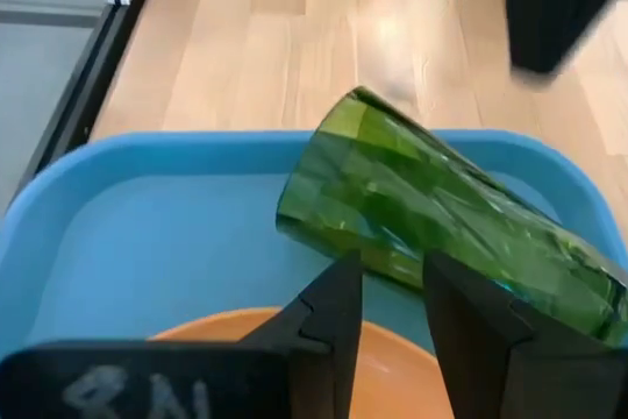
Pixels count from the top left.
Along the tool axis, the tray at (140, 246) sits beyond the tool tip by 111 mm.
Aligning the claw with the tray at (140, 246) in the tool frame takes 142 mm left and 45 mm down.
